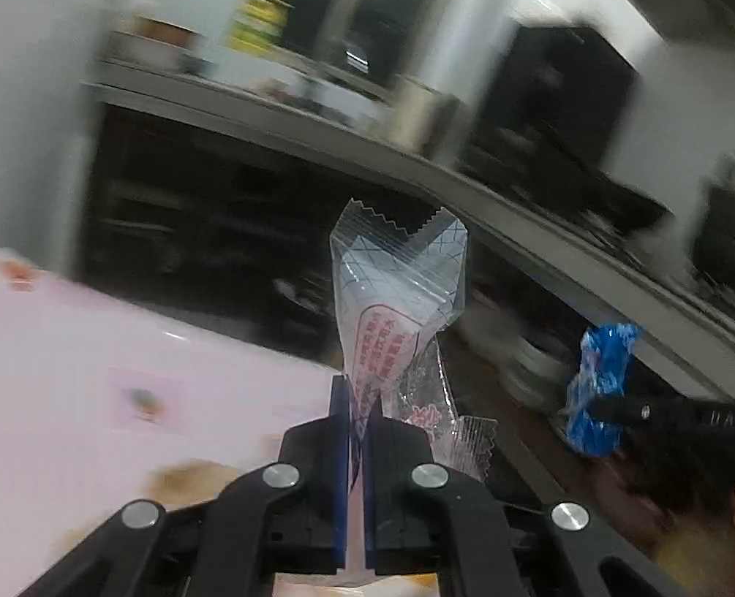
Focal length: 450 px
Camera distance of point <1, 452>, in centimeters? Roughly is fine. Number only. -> 27
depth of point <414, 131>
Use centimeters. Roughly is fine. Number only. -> 168
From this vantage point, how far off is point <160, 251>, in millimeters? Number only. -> 1560
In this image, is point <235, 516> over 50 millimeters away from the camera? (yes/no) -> Yes.
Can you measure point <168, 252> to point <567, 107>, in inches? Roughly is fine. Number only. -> 59
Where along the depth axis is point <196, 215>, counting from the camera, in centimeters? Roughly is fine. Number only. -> 149
